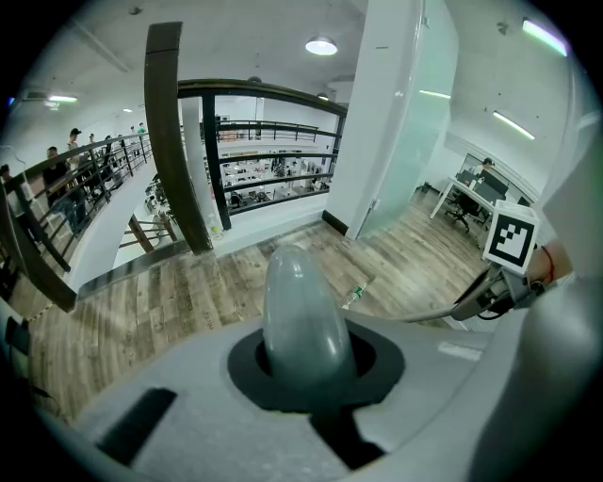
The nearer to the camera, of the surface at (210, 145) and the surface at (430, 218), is the surface at (210, 145).
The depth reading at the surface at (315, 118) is 4.94 m.
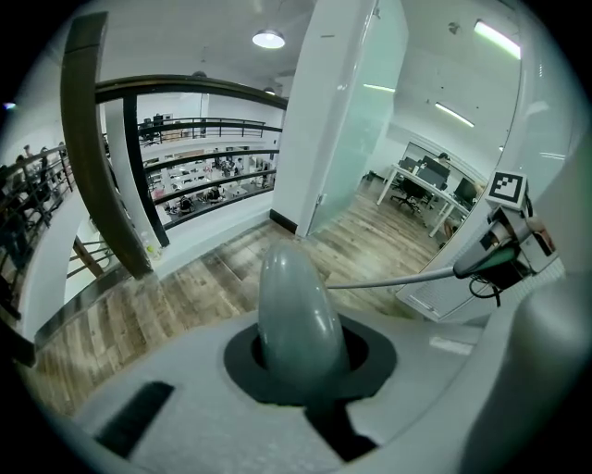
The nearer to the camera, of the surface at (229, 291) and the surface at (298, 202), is the surface at (229, 291).
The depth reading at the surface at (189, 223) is 0.86 m.
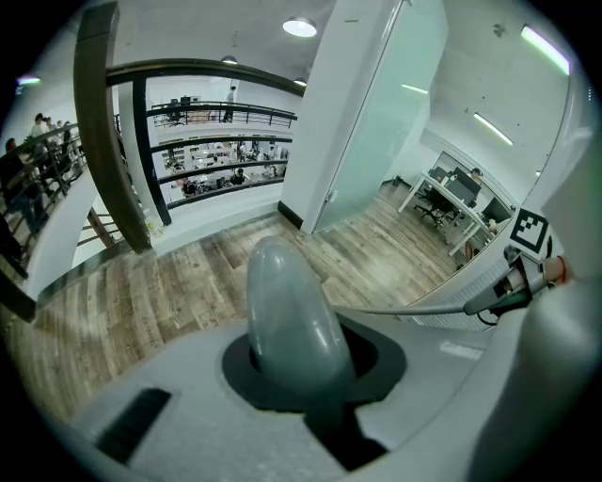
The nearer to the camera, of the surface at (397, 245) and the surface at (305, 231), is the surface at (305, 231).
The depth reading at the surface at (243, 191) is 1.14 m.
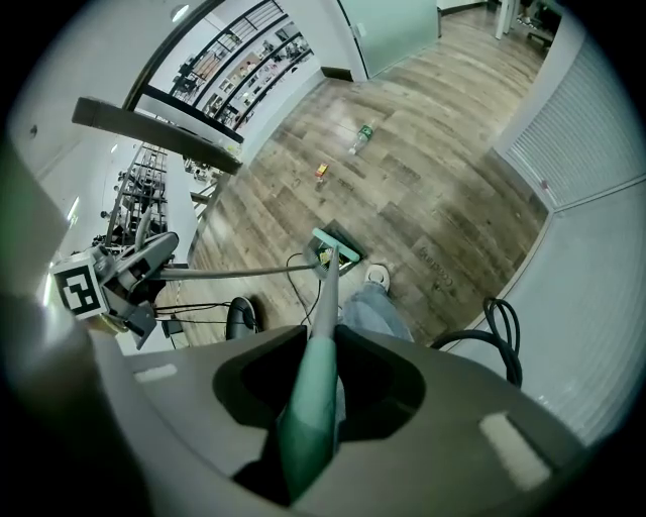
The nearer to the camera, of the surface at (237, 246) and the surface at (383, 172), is the surface at (383, 172).
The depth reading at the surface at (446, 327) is 0.53 m.
